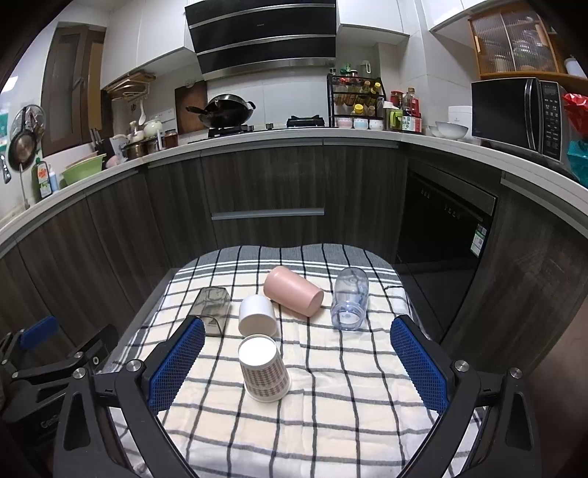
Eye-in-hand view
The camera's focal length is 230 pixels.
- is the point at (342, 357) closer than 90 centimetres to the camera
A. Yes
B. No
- A
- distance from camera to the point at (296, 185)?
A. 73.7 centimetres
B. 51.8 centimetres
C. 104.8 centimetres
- C
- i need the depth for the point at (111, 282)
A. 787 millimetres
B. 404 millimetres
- A
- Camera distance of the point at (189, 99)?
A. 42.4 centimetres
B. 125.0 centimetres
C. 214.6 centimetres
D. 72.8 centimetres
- B
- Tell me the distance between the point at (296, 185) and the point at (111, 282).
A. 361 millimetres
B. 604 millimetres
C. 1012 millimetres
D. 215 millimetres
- C
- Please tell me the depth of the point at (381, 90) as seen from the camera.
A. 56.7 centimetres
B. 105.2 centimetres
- B
